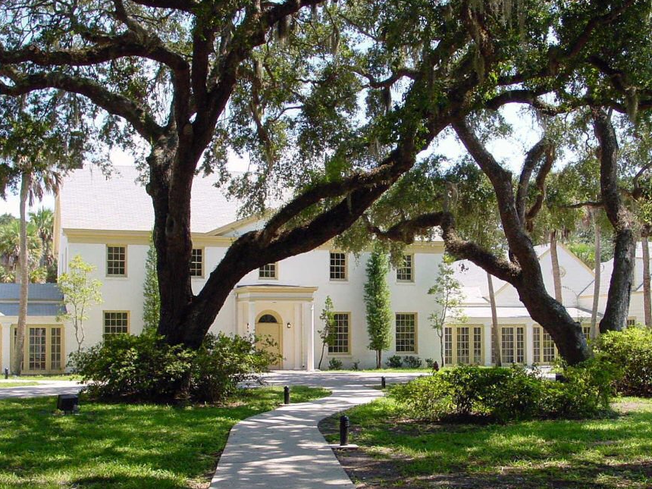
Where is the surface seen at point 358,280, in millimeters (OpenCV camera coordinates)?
(1483, 1631, 33260)

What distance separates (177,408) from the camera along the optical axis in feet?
47.7

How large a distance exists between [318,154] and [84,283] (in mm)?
14325

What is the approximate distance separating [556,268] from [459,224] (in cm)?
1131

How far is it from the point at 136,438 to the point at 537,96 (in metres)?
9.79

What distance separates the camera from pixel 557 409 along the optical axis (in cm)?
1248

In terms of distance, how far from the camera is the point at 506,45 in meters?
12.4

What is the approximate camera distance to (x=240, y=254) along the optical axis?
15692 millimetres

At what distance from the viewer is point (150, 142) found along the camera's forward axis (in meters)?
16.4

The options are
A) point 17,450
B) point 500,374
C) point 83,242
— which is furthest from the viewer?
point 83,242

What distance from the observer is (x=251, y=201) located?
19737mm

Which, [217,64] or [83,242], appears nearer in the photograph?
[217,64]

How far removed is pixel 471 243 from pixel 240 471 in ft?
32.2

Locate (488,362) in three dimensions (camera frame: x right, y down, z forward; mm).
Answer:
(7848, 5670, 35544)

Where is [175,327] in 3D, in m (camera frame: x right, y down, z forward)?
(-3.19, 1.76, 15.91)

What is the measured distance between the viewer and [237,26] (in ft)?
44.1

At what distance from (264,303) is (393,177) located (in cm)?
1781

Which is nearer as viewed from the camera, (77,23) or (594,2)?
(594,2)

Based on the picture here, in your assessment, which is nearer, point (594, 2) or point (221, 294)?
point (594, 2)

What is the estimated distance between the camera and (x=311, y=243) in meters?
15.4

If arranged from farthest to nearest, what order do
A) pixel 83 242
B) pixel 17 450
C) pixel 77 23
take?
pixel 83 242 → pixel 77 23 → pixel 17 450

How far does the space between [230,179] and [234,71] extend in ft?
22.9

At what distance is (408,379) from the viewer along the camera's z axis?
2455 cm
